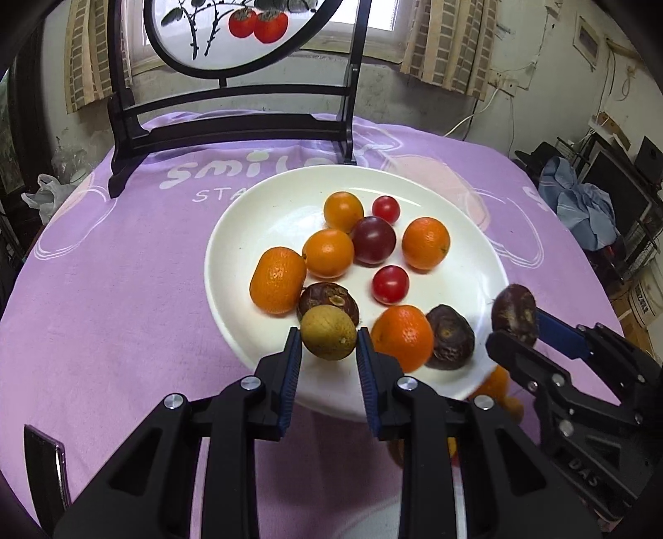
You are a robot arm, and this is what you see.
How far does the small yellow-brown fruit at column 327, row 333 lie from the point of view of this shot? Roughly is fine. Reply in plain English. -> From the lens, the small yellow-brown fruit at column 327, row 333 is about 11 cm away.
Locate a white plate and estimate the distance from the camera (centimeters). -> column 257, row 231, 22 cm
Let me know the depth of the dark purple-brown fruit at column 514, row 314. Roughly is fine. Reply in plain English. -> From the look of it, the dark purple-brown fruit at column 514, row 314 is 11 cm from the camera.
